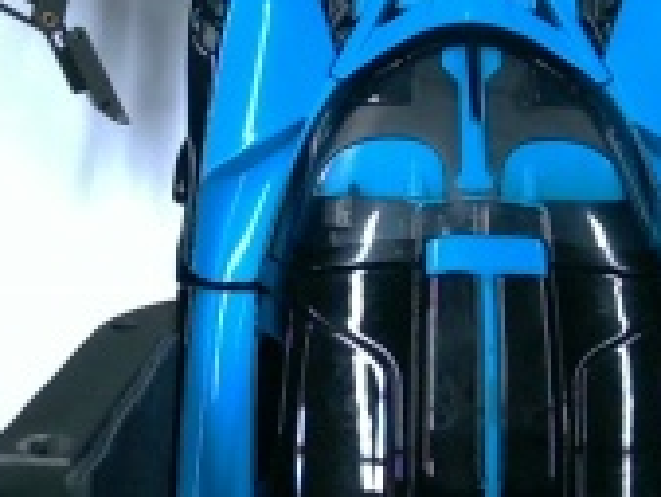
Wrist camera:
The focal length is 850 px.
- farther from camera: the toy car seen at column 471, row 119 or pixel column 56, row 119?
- pixel column 56, row 119
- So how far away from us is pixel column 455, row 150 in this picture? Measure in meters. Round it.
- 0.09 meters
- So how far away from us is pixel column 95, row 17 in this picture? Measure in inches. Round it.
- 17 inches
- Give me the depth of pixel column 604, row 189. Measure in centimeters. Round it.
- 8 centimeters
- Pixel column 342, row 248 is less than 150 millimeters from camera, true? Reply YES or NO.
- YES
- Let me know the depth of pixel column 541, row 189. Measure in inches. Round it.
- 3 inches
